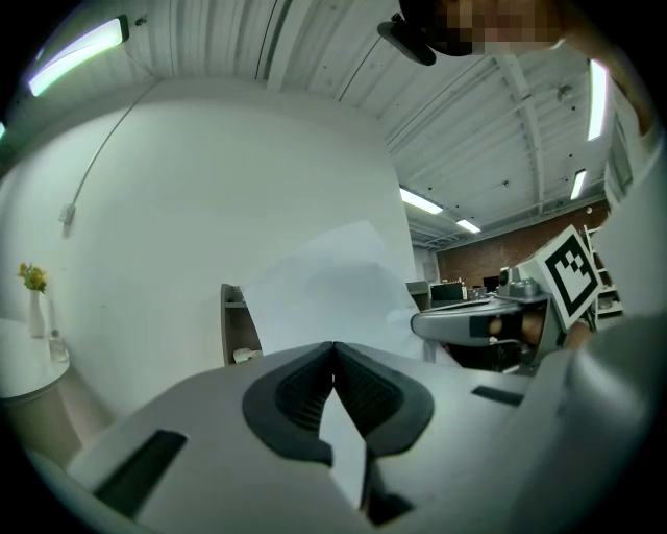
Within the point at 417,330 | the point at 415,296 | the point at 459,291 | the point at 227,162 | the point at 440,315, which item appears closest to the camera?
the point at 440,315

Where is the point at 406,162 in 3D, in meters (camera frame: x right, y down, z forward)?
(0.942, -1.342, 1.686)

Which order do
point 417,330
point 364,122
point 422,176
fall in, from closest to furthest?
point 417,330
point 364,122
point 422,176

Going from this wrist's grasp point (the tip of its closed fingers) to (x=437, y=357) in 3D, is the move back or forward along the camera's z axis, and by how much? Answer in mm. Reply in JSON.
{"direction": "forward", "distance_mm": 23}

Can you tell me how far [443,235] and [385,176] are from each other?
400.3 cm

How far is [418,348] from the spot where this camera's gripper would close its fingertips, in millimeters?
99

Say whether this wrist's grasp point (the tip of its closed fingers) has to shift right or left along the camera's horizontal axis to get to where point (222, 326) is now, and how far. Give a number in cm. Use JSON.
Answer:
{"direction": "left", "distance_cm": 30.5}

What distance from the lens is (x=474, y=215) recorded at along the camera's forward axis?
2869mm

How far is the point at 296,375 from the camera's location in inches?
2.57

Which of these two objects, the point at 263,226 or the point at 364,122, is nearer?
the point at 263,226

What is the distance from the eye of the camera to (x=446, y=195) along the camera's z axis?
2.316 metres

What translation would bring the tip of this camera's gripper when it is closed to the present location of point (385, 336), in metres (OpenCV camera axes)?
(0.048, 0.022, 0.048)

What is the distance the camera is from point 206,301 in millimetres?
442

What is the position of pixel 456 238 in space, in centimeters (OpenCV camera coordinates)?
(370.2, -86.2, 396.5)

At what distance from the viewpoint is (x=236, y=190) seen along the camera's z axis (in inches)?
21.31

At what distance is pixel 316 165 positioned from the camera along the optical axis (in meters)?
0.729

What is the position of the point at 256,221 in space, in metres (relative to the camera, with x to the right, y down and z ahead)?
(-0.295, -0.176, 0.562)

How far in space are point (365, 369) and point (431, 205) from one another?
8.338ft

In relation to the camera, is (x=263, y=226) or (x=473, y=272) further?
(x=473, y=272)

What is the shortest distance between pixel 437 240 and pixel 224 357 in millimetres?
5132

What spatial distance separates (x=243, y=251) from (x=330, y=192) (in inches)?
19.39

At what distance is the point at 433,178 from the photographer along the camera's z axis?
194.7cm

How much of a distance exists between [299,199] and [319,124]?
0.640m

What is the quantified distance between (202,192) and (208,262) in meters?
0.290

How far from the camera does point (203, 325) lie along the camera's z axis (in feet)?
1.387

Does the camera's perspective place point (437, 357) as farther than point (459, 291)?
No

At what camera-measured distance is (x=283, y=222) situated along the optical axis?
0.610m
